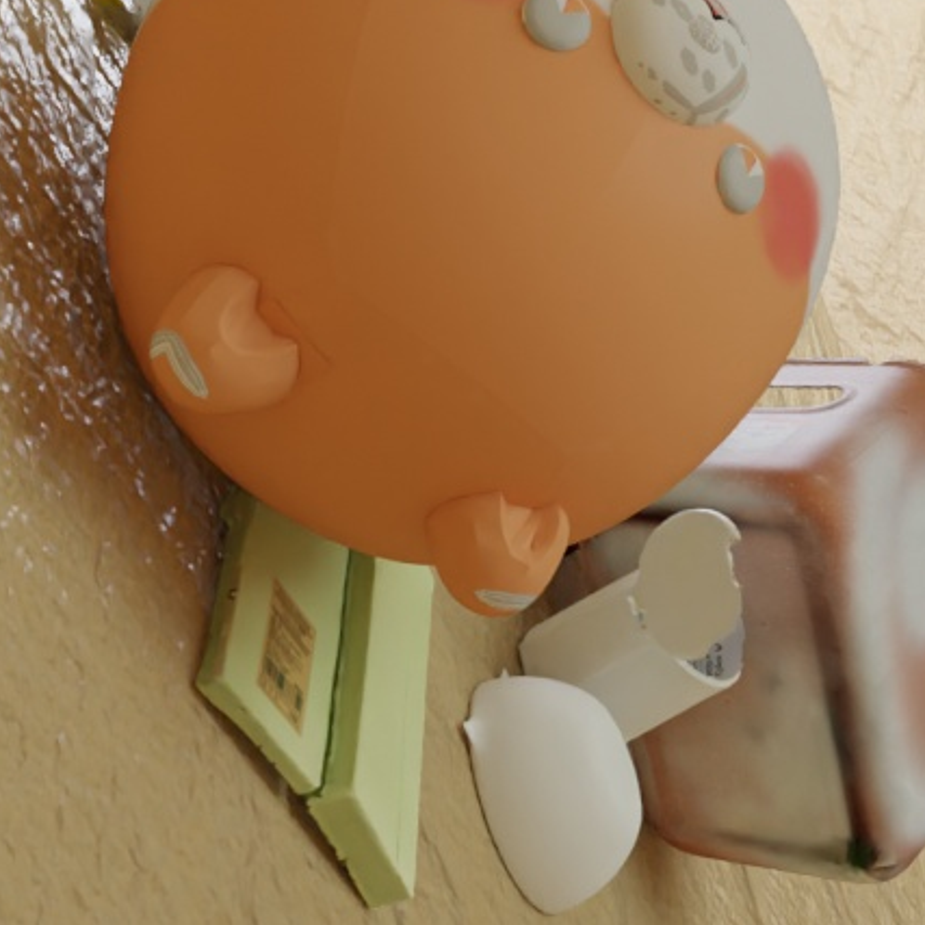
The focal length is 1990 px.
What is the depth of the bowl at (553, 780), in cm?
94.2
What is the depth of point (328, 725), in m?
0.76
